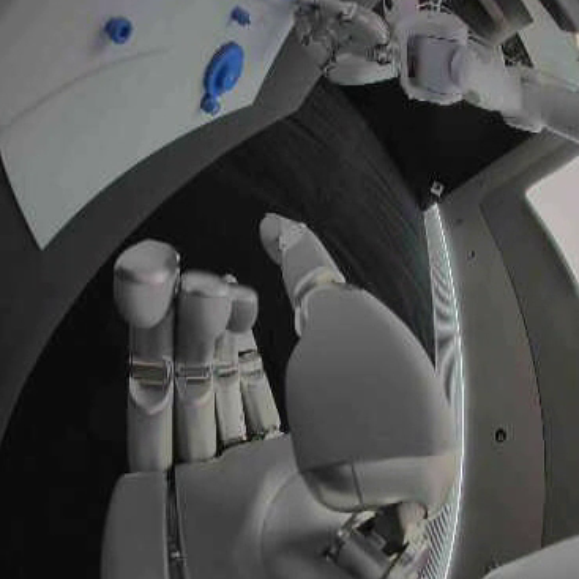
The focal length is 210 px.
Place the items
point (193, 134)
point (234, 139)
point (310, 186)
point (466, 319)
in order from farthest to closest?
1. point (466, 319)
2. point (310, 186)
3. point (234, 139)
4. point (193, 134)

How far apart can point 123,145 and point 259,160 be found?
911 millimetres

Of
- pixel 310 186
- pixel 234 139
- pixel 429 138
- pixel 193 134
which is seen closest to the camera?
pixel 193 134

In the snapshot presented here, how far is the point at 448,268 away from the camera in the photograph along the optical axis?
76.09 inches

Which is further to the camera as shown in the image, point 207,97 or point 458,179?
point 458,179

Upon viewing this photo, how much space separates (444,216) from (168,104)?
10.690ft

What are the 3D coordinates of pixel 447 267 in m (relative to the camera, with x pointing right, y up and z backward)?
(1.706, 0.225, -1.954)

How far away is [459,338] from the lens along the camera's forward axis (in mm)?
1450

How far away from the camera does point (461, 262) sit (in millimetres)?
1837

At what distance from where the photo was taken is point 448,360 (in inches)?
54.60

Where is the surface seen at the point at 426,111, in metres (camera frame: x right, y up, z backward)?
(1.771, 1.886, -2.111)

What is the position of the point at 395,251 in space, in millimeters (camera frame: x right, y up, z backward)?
(840, 253, -1581)

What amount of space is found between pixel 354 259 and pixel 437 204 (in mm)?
2584

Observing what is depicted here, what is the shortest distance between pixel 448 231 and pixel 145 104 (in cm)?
302.3

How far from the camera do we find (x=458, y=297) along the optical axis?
5.475ft

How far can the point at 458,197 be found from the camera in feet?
7.796

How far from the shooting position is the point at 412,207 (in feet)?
8.007

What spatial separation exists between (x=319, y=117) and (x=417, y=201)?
6.603ft

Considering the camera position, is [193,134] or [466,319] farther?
[466,319]

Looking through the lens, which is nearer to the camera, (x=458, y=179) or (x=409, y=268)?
(x=409, y=268)

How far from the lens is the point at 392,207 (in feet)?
6.160

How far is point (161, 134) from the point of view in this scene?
0.197 meters

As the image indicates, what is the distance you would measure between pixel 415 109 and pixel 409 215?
4.010 feet
